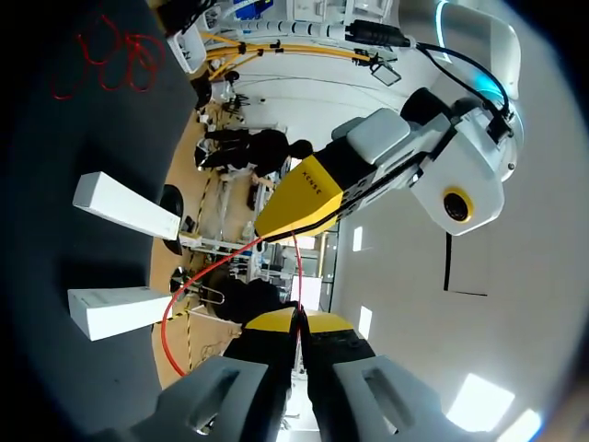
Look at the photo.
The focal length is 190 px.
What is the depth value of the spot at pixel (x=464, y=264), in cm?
123 centimeters
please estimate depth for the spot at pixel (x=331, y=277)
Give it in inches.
240 inches
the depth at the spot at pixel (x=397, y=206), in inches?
112 inches
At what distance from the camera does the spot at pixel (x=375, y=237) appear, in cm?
368 centimeters
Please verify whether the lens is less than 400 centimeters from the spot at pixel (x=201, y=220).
Yes
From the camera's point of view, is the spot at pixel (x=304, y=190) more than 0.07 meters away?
Yes
